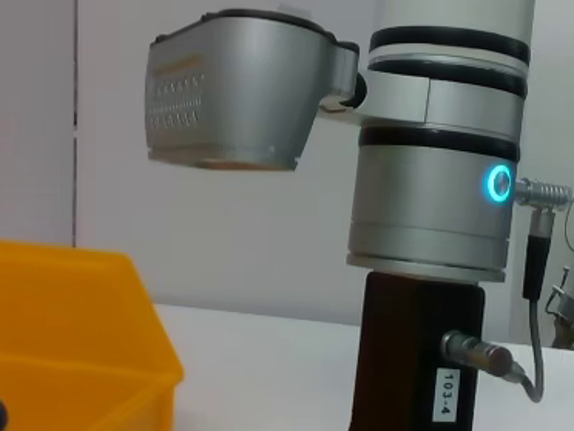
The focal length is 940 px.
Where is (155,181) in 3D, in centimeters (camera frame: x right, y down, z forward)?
(-11.8, -3.1, 85.3)

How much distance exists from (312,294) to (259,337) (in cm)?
8.8

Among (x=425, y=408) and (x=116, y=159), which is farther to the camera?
(x=116, y=159)

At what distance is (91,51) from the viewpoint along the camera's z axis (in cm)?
84.3

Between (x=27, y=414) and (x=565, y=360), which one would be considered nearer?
(x=27, y=414)

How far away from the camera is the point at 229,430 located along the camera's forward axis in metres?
0.583

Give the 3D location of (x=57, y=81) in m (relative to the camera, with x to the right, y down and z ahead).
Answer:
(-0.201, -0.119, 0.848)

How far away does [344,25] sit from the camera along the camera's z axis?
78.8 centimetres

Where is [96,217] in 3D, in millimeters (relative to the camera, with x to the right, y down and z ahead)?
(-172, 1, 872)

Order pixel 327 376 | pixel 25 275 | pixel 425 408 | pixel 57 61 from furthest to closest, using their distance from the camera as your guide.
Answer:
pixel 57 61, pixel 327 376, pixel 25 275, pixel 425 408

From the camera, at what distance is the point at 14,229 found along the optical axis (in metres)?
0.885

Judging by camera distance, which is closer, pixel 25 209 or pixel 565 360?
pixel 565 360

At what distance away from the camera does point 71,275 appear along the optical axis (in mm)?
505

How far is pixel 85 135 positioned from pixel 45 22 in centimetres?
10.3

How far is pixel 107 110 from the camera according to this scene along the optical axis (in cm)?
85.0

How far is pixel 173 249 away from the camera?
86.1 centimetres

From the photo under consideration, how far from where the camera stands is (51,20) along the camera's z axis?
0.836m

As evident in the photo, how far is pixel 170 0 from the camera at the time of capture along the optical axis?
0.818 metres

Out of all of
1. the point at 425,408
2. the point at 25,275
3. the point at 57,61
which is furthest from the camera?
the point at 57,61

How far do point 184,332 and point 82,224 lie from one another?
0.170 meters

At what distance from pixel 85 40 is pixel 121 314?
40.9 centimetres

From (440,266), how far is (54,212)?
60.9 cm

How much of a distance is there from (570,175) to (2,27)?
187.9 centimetres
